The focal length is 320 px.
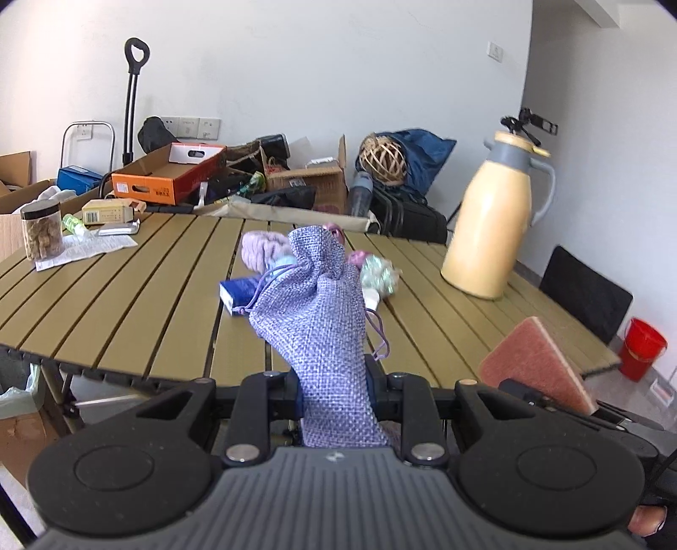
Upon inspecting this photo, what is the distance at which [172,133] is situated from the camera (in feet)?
3.422

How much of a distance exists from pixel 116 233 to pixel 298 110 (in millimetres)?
881

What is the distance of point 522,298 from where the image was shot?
604 mm

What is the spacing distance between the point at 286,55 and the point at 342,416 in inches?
51.70

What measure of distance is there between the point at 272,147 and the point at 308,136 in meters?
0.222

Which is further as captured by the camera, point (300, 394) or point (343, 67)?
point (343, 67)

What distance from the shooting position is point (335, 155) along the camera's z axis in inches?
47.81

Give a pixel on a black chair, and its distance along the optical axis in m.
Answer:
[588,301], 0.652 m

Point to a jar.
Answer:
(40, 231)

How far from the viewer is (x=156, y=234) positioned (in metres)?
0.554

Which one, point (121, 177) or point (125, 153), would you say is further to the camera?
point (125, 153)

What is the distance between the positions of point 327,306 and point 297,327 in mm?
17

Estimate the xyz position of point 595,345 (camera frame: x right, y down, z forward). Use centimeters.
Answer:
(51.8, 12.7, 46.6)

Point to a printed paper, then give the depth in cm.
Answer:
(89, 250), 43.5 cm

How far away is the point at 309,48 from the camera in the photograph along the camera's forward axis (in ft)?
3.285

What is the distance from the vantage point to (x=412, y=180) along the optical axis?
1132 mm

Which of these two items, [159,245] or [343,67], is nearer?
[159,245]

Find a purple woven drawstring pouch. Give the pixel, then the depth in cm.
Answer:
(326, 322), 13.1 cm

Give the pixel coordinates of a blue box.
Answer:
[237, 292]

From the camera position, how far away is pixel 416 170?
111.2cm

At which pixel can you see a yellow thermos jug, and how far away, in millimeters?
(491, 229), 511 millimeters

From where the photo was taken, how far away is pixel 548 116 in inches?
75.64

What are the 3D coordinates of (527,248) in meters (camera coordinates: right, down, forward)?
(1.675, -0.297, 2.404)
